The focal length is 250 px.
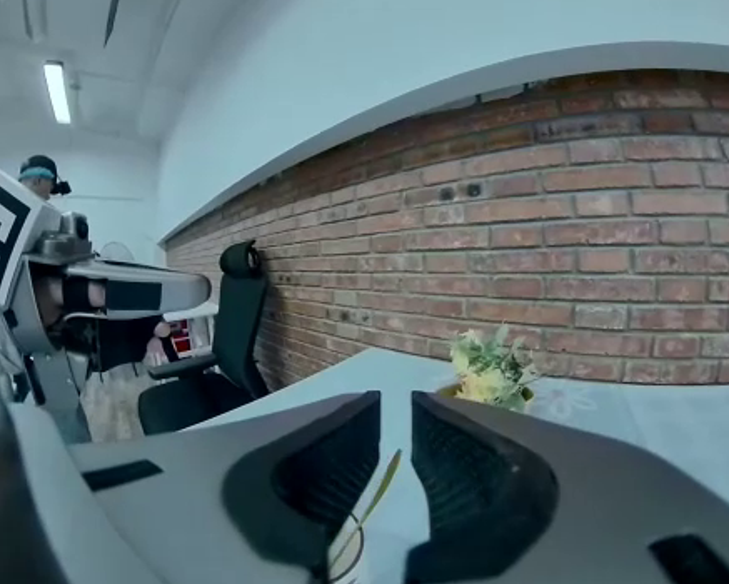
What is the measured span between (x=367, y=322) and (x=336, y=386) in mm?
270

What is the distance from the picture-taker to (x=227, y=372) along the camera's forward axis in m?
1.13

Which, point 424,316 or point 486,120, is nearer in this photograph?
point 486,120

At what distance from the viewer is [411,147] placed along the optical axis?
618mm

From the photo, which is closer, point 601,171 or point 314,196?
point 601,171

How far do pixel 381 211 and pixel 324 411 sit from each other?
27.01 inches

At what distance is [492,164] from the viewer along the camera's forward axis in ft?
1.60

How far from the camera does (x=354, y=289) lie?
82.6 cm

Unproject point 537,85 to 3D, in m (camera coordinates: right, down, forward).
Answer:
(0.382, -0.464, 0.378)

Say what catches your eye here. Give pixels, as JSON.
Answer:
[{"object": "cup", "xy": [347, 548]}, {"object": "spoon", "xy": [382, 488]}]

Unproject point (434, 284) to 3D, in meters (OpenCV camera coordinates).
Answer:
(0.181, -0.018, 0.636)

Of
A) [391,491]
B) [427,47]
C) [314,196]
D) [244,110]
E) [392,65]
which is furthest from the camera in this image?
[244,110]

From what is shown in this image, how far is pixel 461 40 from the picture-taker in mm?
355

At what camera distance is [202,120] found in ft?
4.74

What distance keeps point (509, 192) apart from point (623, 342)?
0.41 meters

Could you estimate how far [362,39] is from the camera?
51.1 cm

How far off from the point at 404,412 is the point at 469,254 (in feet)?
1.25

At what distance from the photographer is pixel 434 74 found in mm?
410
